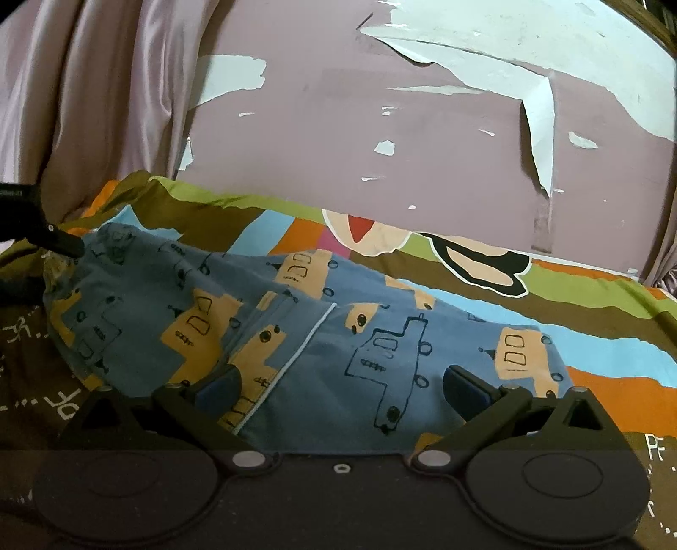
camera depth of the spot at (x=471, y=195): 43.4 cm
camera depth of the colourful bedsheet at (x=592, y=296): 30.9 cm
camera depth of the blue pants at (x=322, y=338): 19.3 cm
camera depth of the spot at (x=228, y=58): 36.7 cm
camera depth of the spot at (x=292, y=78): 38.1 cm
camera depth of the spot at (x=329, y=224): 37.4 cm
